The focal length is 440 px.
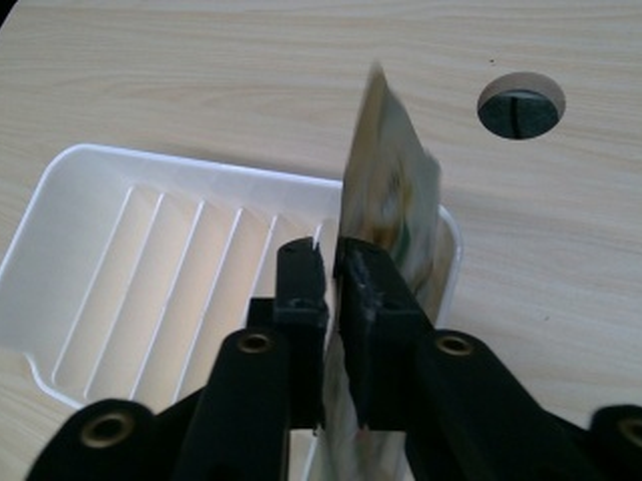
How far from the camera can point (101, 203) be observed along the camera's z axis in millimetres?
267

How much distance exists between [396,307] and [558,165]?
234mm

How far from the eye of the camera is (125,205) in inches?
10.26

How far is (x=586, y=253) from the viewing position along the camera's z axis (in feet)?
0.808

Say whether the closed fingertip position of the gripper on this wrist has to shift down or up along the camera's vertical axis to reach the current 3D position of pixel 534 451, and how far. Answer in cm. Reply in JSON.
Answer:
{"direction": "down", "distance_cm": 1.7}

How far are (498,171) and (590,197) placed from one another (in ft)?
0.164

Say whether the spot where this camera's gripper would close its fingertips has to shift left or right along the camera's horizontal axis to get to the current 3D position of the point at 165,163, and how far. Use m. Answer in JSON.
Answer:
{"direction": "left", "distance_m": 0.082}

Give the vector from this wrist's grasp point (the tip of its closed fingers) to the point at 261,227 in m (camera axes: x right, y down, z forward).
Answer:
(-0.033, -0.014, 0.134)

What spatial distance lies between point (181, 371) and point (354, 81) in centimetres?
23.1

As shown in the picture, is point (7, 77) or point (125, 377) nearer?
point (125, 377)

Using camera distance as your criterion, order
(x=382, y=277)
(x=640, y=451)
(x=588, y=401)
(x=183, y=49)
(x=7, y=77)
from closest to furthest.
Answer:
(x=640, y=451) → (x=382, y=277) → (x=588, y=401) → (x=183, y=49) → (x=7, y=77)

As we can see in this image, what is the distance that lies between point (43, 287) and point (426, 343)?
0.256m

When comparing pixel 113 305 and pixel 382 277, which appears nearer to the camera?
pixel 382 277

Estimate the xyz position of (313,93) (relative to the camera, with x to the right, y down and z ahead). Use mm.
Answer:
(-6, -110, 327)

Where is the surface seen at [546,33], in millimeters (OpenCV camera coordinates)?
(146, -135, 294)

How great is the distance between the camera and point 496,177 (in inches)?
10.71

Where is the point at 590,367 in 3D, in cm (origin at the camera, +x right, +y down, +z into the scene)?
(13.4, 6.4, 22.9)

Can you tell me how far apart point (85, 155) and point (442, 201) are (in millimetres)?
217

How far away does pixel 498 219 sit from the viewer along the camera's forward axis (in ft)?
0.865

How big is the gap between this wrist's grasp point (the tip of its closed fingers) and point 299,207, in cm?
11.5

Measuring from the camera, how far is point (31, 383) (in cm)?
30.9

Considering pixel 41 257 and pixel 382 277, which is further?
pixel 41 257

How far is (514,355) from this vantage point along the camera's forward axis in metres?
0.239

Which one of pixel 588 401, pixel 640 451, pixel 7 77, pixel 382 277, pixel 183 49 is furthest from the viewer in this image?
pixel 7 77

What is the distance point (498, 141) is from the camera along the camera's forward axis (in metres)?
0.279

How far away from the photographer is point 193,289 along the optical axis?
0.247 meters

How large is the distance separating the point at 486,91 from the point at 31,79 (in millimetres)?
437
